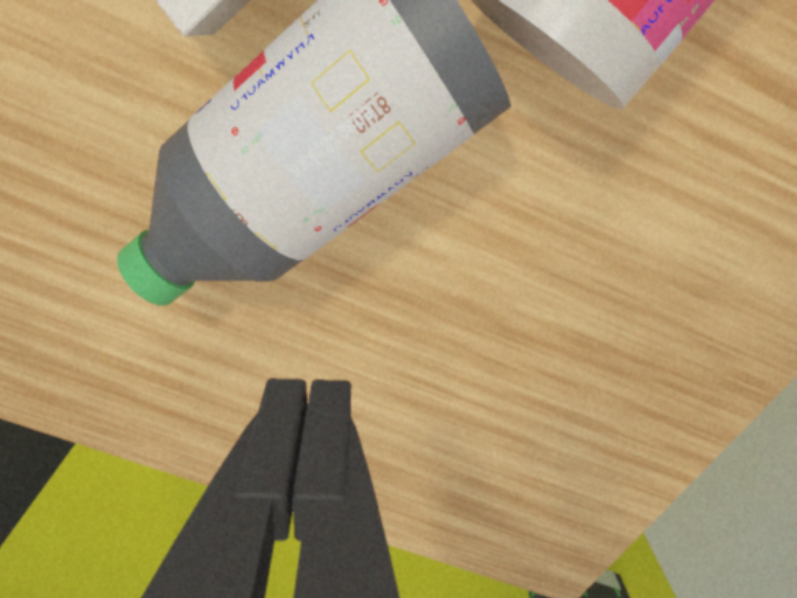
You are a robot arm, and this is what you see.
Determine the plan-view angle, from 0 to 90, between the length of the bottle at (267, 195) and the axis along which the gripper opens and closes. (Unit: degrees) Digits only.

39

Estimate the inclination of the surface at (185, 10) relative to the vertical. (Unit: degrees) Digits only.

90

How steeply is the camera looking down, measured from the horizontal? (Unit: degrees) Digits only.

64

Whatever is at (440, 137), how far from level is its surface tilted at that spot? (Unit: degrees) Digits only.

45

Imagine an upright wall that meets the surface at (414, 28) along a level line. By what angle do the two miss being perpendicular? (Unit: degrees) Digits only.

16

